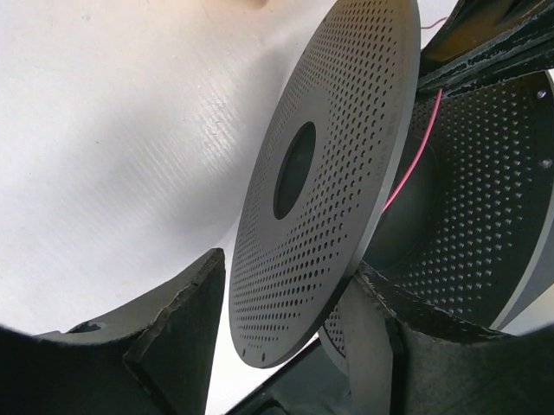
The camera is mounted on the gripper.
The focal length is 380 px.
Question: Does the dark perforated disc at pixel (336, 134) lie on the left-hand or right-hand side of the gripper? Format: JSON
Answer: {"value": "right"}

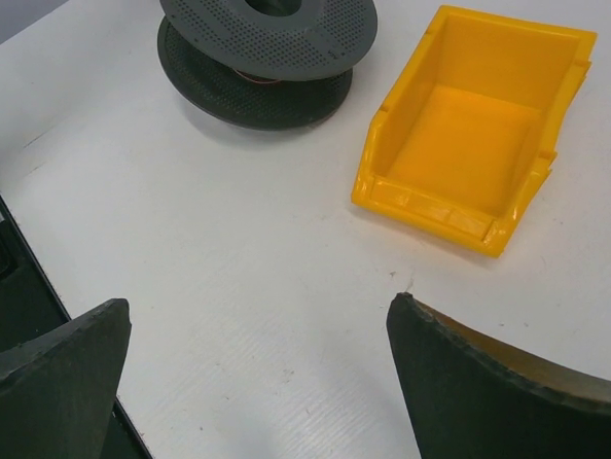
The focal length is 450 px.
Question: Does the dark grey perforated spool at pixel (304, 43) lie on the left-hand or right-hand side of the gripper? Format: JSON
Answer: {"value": "right"}

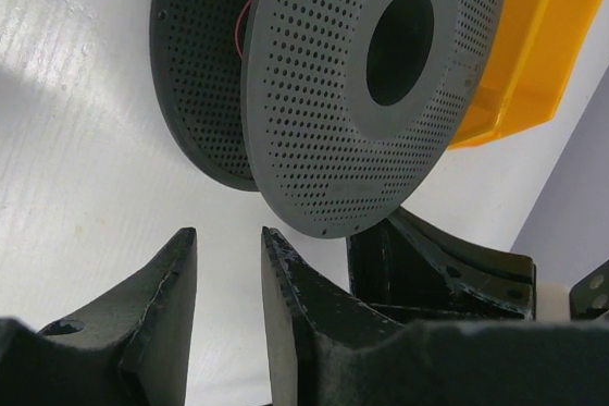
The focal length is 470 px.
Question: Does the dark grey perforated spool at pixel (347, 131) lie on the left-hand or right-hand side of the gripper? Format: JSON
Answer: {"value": "right"}

